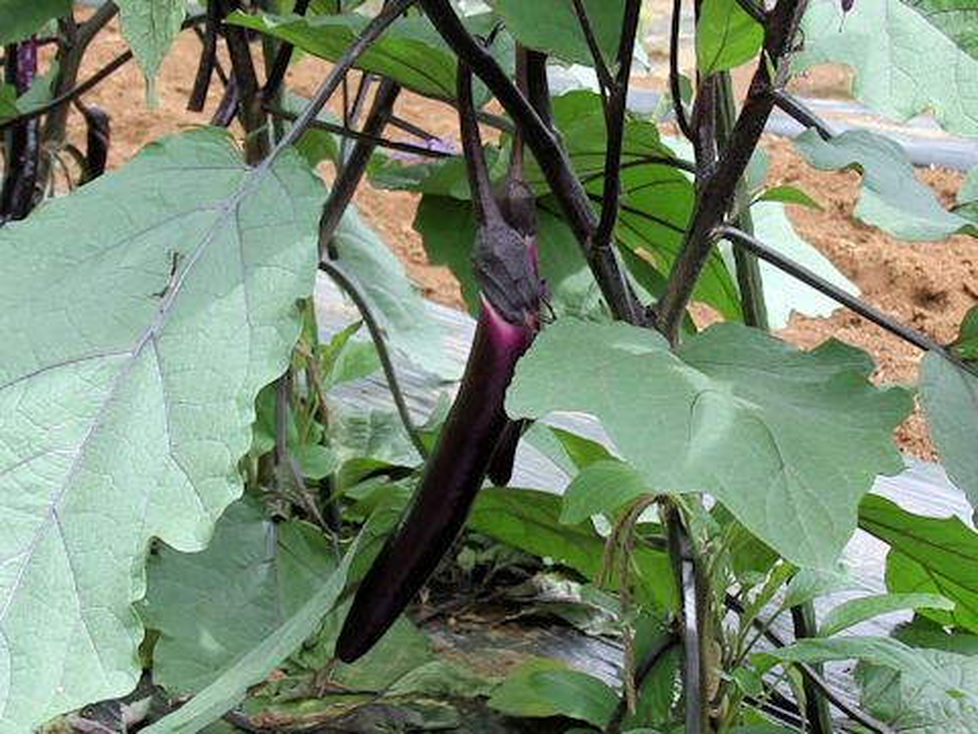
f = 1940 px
* **nearest to cam (the long slender eggplant at (467, 410)|the large green leaf at (730, 423)):** the large green leaf
* **nearest to cam (the surface at (33, 5)|the surface at (604, 9)):** the surface at (604, 9)
* **the surface at (463, 427) camera distance:** 1.06 metres
* **the surface at (595, 1) depth value:** 1.05 metres
* **the long slender eggplant at (467, 410)–the large green leaf at (730, 423) distance:** 0.20 metres
